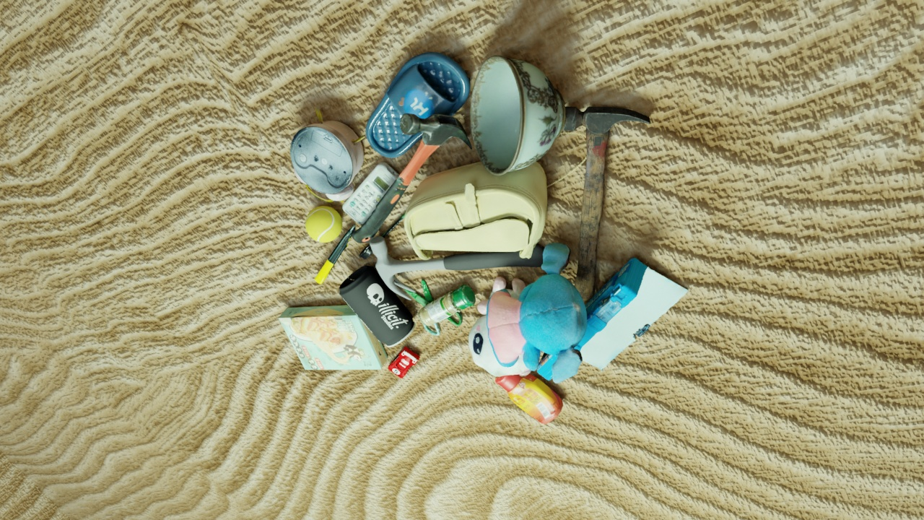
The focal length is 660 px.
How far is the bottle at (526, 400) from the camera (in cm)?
125.8
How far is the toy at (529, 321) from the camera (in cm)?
104.6
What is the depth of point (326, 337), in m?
1.337
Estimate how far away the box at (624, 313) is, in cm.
108.4
